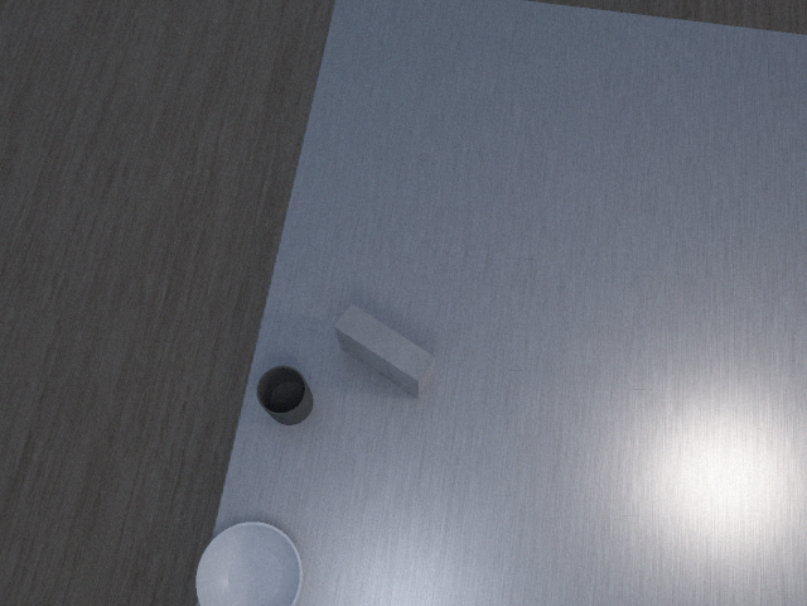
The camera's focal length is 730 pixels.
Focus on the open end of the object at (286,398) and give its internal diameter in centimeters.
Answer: 5.3
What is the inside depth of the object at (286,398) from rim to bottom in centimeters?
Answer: 6.8
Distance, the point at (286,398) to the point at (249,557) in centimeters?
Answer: 18.9
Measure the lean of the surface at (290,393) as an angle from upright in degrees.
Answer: 90
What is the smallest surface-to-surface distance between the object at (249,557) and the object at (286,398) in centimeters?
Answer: 11.7
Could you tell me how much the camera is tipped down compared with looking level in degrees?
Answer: 70
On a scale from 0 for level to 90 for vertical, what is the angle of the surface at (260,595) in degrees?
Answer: 1
